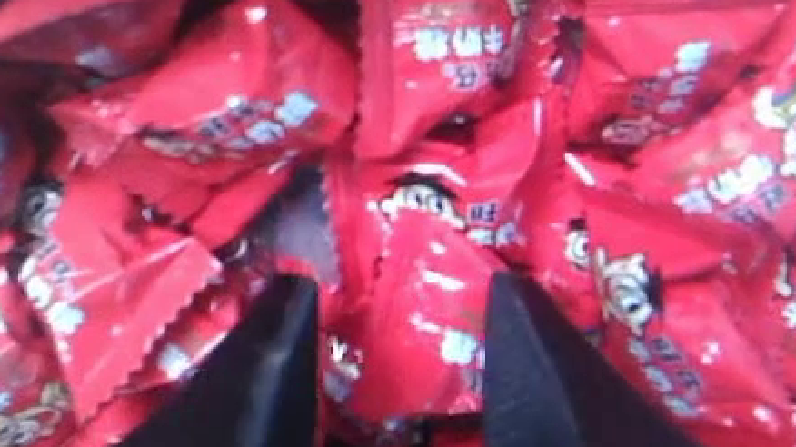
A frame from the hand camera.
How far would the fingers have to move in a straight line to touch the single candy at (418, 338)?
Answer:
0.2 inches
